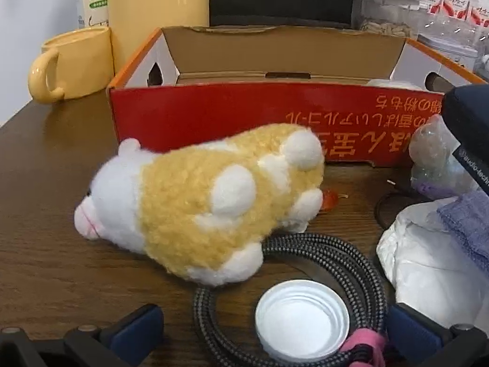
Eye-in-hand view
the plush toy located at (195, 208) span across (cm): 6
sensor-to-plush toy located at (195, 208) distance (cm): 13
